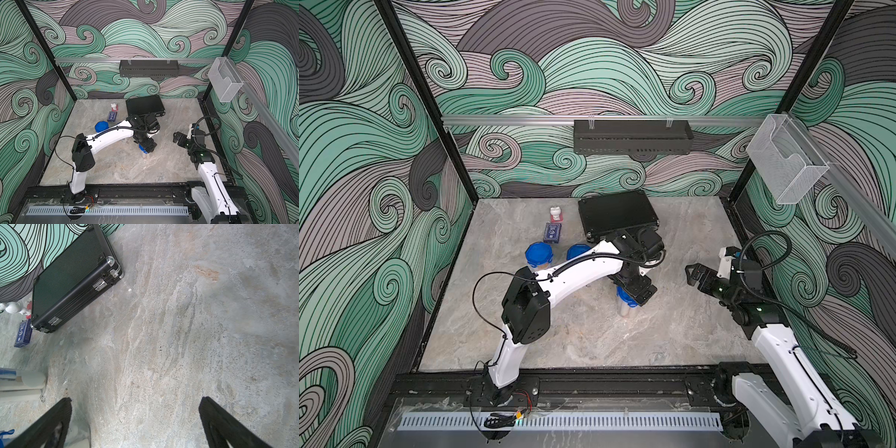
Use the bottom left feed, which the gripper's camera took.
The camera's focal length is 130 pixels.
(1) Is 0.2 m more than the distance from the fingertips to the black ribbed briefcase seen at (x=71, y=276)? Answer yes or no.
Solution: no
